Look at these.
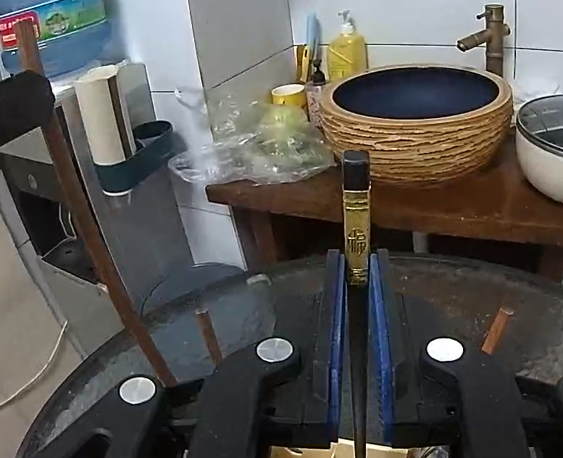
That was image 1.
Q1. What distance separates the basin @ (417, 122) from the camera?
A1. That's 68.0 centimeters.

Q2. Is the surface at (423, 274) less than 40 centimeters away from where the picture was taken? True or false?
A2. false

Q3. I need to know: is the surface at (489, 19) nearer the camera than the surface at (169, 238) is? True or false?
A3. true

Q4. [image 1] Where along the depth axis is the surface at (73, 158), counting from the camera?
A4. 79.9 centimeters.

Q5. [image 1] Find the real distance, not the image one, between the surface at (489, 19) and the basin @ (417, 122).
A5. Estimated: 36.6 centimeters.

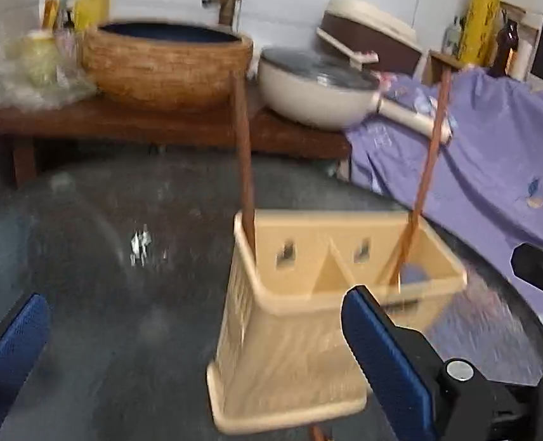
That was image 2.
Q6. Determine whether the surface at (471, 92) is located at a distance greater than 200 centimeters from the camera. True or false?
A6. false

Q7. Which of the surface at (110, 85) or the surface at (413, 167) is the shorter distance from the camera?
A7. The nearer one is the surface at (110, 85).

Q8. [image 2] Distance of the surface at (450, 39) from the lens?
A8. Approximately 116.0 centimeters.

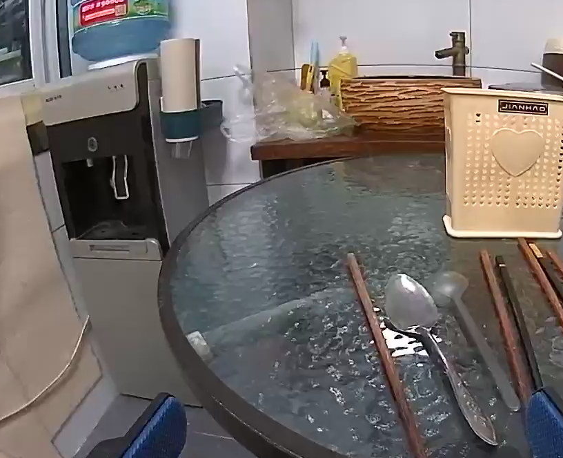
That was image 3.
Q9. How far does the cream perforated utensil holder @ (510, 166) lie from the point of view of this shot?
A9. The depth is 38.0 centimeters.

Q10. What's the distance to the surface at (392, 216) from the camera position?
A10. It's roughly 50.4 centimeters from the lens.

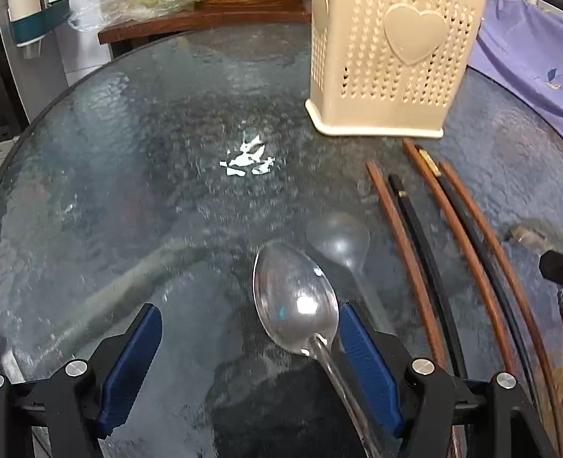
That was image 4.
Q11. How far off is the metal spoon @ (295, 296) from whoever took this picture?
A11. About 14.0 centimeters from the camera.

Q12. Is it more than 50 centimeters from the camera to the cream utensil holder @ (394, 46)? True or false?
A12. false

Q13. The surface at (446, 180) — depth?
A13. That's 22.4 centimeters.

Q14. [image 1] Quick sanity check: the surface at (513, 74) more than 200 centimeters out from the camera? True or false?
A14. false

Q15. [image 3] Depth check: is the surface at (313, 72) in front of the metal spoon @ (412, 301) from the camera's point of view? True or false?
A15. false

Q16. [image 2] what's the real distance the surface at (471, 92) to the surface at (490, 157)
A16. That's roughly 28.9 centimeters.

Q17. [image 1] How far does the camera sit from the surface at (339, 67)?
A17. Roughly 103.6 centimeters from the viewpoint.

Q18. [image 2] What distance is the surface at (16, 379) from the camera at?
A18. Depth: 7.6 centimeters.

